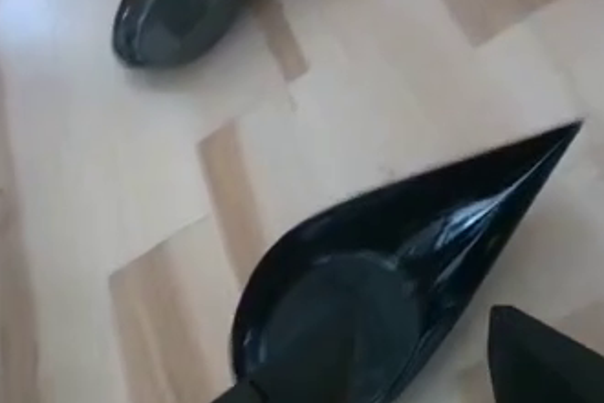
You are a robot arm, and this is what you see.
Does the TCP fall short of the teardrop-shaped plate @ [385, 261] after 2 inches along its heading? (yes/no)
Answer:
No.
